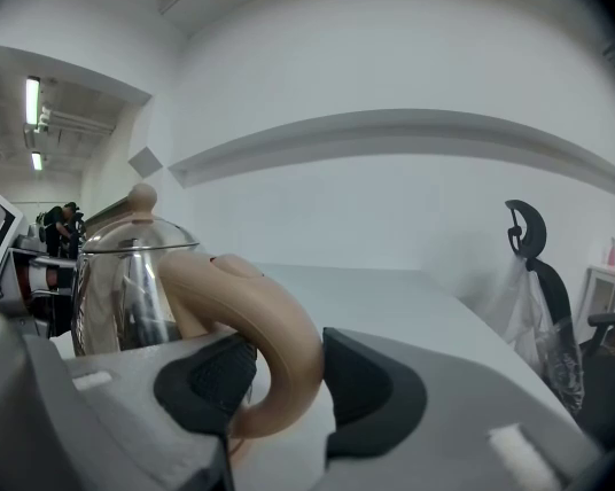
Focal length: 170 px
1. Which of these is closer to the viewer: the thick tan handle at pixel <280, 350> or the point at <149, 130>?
The thick tan handle at pixel <280, 350> is nearer.
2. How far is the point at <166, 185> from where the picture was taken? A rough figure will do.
Maybe 102 centimeters.
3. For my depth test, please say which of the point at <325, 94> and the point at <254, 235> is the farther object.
It's the point at <254, 235>.
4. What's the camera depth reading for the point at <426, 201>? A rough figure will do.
It's about 75 centimeters away.
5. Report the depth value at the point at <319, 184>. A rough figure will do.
Approximately 88 centimeters.
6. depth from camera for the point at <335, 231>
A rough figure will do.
Approximately 89 centimeters.
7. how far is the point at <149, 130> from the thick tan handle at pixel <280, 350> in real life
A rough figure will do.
Roughly 160 centimeters in a straight line.
